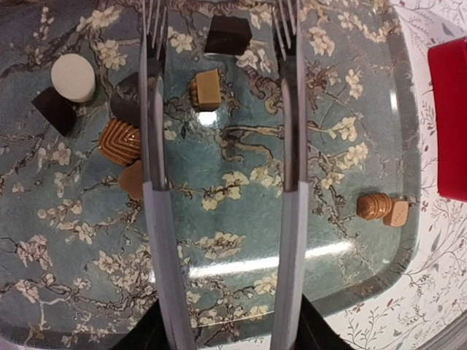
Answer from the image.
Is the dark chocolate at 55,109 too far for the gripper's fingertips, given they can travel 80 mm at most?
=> Yes
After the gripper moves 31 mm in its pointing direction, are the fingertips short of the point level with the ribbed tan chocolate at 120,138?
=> Yes
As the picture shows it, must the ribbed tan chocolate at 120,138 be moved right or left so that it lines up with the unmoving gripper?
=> Right
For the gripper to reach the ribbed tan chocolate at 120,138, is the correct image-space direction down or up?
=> Up
